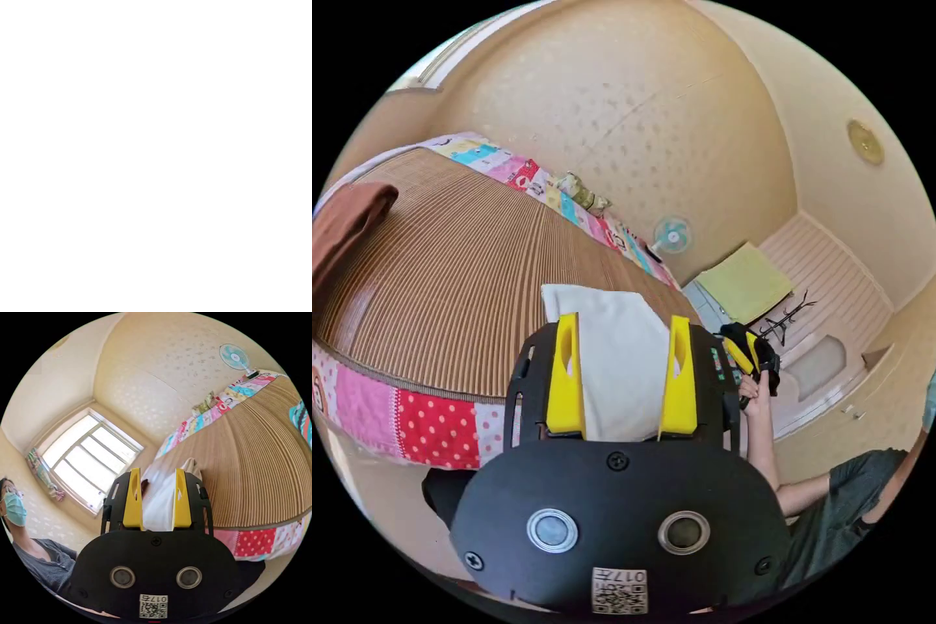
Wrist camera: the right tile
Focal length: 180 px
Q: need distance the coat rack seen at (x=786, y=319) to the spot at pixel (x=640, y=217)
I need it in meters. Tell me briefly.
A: Approximately 2.56 metres.
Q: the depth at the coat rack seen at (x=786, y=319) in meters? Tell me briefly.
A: I'd estimate 2.17 metres.
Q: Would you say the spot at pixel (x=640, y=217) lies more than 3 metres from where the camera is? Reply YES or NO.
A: NO.
